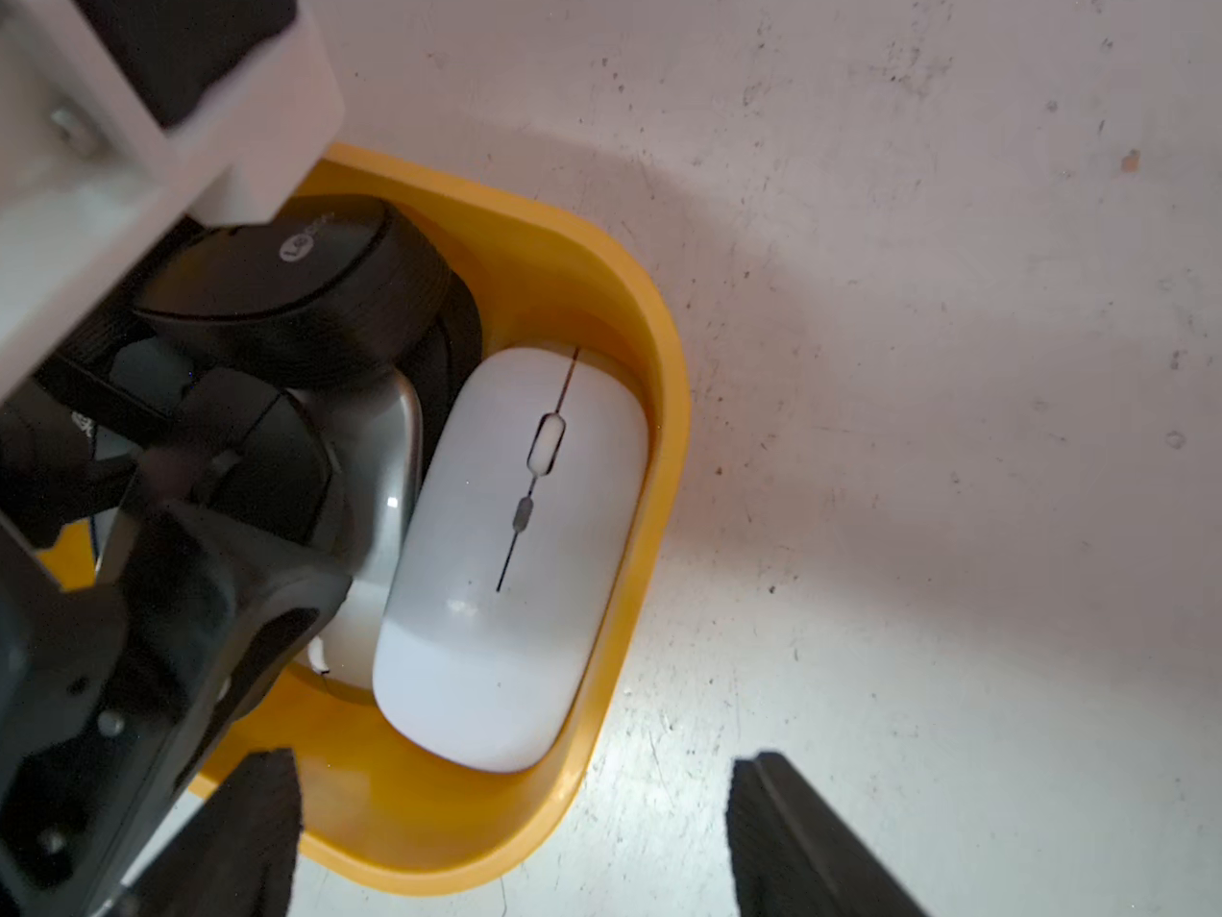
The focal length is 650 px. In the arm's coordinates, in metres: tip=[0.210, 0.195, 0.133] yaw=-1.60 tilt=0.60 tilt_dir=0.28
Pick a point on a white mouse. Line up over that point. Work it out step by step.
White mouse: at (528, 499)
Where the gripper would land: (590, 666)
Gap right in the picture ≈ -0.018 m
Gap up in the picture ≈ 0.038 m
Picture right, in the arm's axes = (cos(yaw), sin(yaw)) = (cos(-1.60), sin(-1.60)) = (-0.029, -1.000)
Picture up, in the arm's axes = (-sin(yaw), cos(yaw)) = (1.000, -0.029)
Move = gap right × picture right + gap up × picture up = -0.018 × (-0.029, -1.000) + 0.038 × (1.000, -0.029) = (0.039, 0.017) m
New position = tip + move = (0.210, 0.195) + (0.039, 0.017) = (0.249, 0.212) m
Distance to move = √(0.039² + 0.017²) = 0.043 m
Lined up before the move (within 0.02 m)? 0.043 ≥ 0.02, so no
